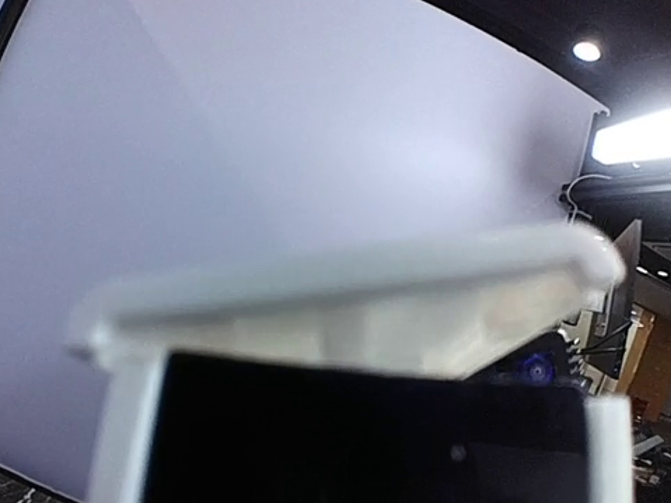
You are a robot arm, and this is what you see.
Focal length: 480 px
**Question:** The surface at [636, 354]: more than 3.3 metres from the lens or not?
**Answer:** yes

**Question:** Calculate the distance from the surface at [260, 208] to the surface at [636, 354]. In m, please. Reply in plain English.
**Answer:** The actual distance between the surface at [260, 208] and the surface at [636, 354] is close to 6.16 metres.

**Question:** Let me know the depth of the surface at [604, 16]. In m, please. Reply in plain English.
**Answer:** The estimated depth of the surface at [604, 16] from the camera is 2.18 metres.

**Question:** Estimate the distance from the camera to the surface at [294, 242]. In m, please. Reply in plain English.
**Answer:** The z-distance from the camera to the surface at [294, 242] is 0.70 metres.

